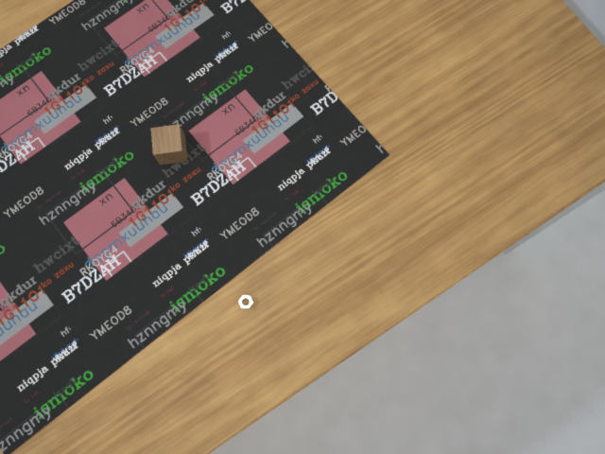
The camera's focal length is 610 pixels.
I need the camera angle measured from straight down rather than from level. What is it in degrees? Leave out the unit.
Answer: 14
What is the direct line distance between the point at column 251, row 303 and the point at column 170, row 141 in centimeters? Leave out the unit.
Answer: 18.8
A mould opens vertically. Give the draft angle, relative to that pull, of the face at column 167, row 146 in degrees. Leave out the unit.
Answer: 90
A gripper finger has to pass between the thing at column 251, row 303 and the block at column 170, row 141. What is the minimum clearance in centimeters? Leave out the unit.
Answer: 16.0
